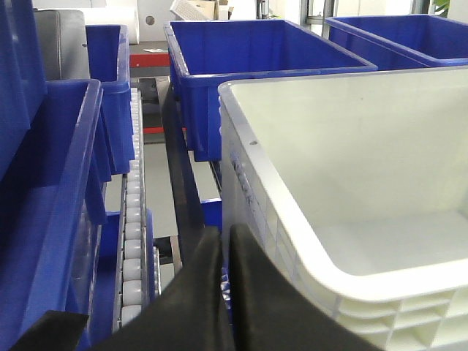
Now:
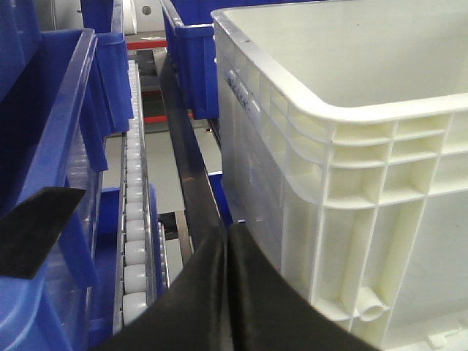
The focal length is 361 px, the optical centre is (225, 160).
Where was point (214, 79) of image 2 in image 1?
[217, 126]
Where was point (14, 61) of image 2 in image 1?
[19, 123]
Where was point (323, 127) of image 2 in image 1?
[330, 297]
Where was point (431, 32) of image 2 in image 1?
[435, 105]
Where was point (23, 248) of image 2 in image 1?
out of view
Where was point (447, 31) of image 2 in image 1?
[451, 104]
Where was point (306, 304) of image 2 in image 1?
on the gripper
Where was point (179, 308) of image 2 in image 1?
on the gripper
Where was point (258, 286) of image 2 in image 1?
on the gripper
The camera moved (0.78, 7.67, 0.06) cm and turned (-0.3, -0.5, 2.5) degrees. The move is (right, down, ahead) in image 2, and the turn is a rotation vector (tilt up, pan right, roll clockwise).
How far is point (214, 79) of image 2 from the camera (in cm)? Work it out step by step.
Same point in image 1: (217, 126)
Lens distortion: small
With the camera's turn undone = (217, 126) rotated by (0.3, 0.5, -2.5) degrees = (219, 124)
Disparity in y = 124 - 79 = 45 px
Pixels from centre = 124 - 160 = -36 px
Depth = (focal length · move down - pixels from centre · move ahead) / disparity = (361 · 7.67 - (-36) · 0.06) / 45 = (2768.87 - (-2.16)) / 45 = 2771.03 / 45 = 61.6 cm
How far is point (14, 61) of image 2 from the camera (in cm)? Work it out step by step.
Same point in image 1: (19, 123)
Lens distortion: small
With the camera's turn undone = (19, 123) rotated by (0.3, 0.5, -2.5) degrees = (22, 130)
Disparity in y = 130 - 61 = 69 px
Pixels from centre = 130 - 160 = -30 px
Depth = (focal length · move down - pixels from centre · move ahead) / disparity = (361 · 7.67 - (-30) · 0.06) / 69 = (2768.87 - (-1.8)) / 69 = 2770.67 / 69 = 40.2 cm
